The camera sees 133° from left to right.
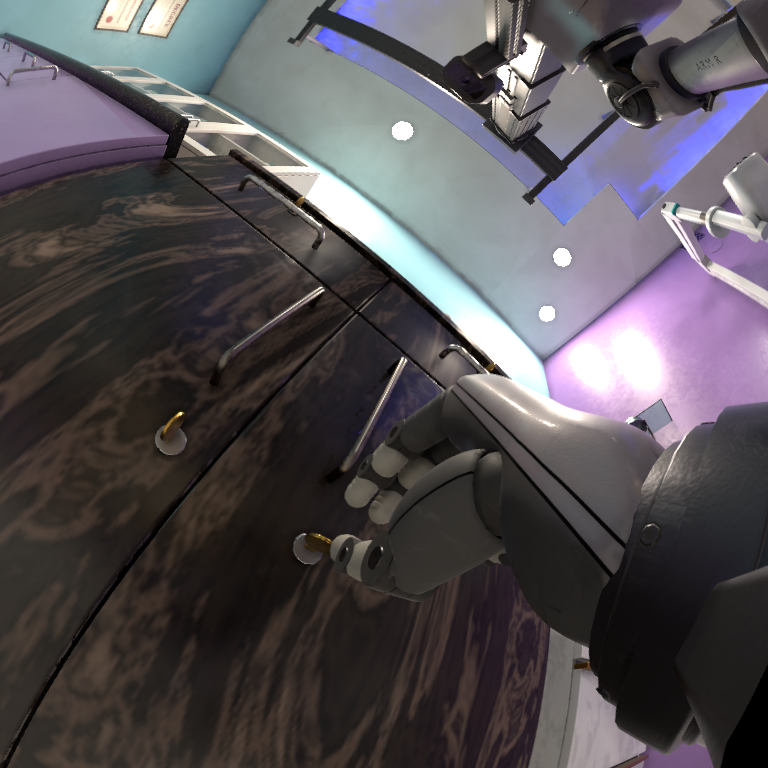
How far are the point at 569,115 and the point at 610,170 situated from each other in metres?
0.48

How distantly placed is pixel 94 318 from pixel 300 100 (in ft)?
8.65

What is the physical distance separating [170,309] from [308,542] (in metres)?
0.21

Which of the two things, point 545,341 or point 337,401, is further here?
point 545,341

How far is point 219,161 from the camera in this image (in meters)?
0.43

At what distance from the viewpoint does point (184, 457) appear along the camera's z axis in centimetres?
18.1

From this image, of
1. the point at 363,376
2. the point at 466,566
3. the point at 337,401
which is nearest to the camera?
the point at 466,566

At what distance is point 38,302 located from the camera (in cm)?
14.7

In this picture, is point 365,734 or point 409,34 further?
point 409,34

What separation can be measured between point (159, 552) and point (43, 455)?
93 mm

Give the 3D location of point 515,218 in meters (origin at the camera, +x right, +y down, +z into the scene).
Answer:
(0.875, -1.101, 1.887)

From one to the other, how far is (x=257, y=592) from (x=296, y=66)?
116.24 inches

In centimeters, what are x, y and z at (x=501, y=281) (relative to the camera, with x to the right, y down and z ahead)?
(83.1, -72.5, 215.7)

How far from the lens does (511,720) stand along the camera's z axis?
17.6cm

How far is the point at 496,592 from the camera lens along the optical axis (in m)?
0.27

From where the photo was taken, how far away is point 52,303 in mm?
156

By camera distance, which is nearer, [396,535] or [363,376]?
[396,535]

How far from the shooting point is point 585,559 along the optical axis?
0.131 feet

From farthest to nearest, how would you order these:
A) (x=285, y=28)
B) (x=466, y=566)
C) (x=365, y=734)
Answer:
(x=285, y=28)
(x=365, y=734)
(x=466, y=566)

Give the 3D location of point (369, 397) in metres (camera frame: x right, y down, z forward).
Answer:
(-0.014, 0.013, 0.325)

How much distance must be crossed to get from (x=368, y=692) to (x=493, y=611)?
154 mm

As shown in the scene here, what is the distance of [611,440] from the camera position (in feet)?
0.17

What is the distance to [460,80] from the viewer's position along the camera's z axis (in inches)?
18.40
